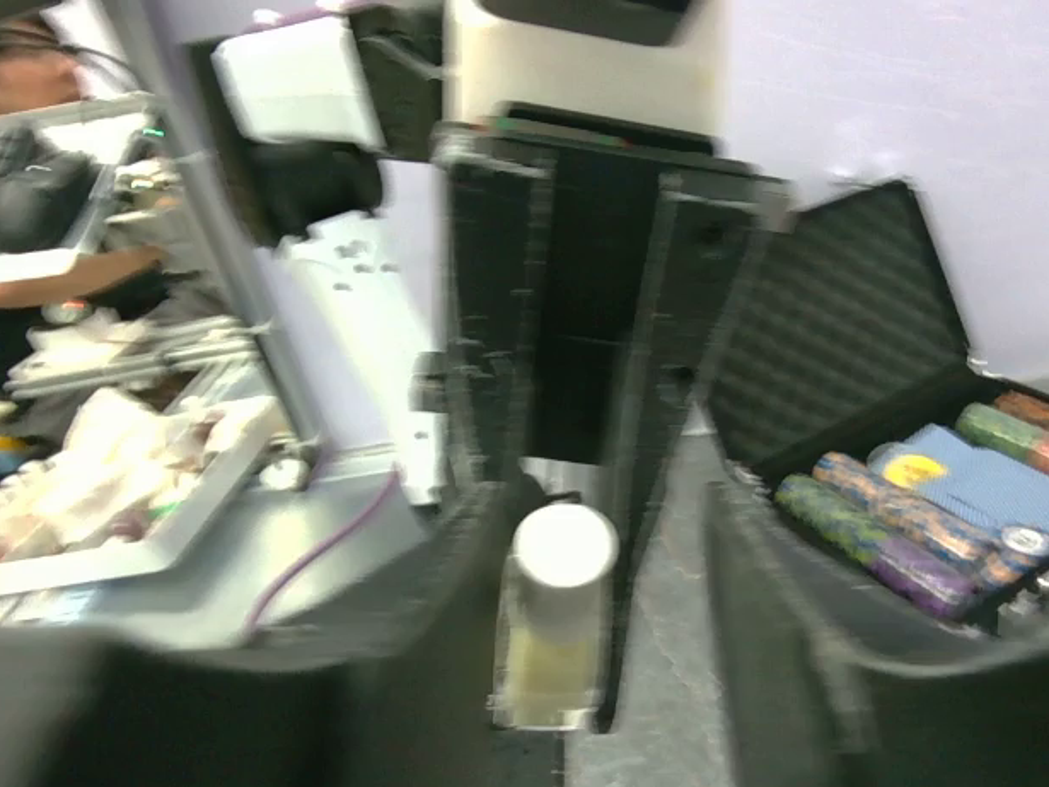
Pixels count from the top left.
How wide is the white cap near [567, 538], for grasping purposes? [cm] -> Close to 1.5 cm.
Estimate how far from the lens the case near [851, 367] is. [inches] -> The case near [851, 367] sits about 27.5 in away.
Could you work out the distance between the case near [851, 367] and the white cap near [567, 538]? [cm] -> That's roughly 62.0 cm.
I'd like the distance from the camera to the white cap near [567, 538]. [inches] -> Depth: 5.0 in.
